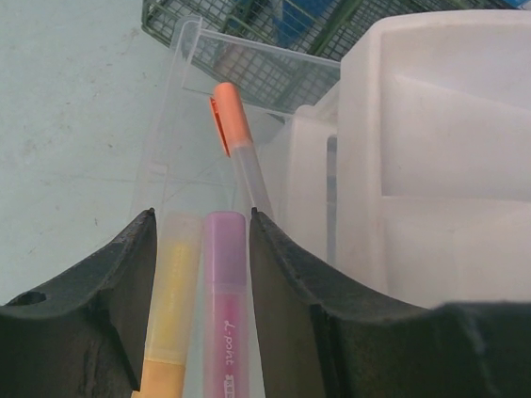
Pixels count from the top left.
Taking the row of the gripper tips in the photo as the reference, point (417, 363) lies below it.
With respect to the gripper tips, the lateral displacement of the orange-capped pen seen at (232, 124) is 1.7 centimeters to the right.
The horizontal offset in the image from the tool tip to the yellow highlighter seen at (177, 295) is 1.4 centimeters to the left.
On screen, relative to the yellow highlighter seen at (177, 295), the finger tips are higher.
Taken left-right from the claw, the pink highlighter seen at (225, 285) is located 1.1 centimeters to the right.
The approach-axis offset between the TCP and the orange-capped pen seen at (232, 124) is 9.6 centimeters.
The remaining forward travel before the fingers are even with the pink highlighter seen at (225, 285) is 0.7 centimeters.
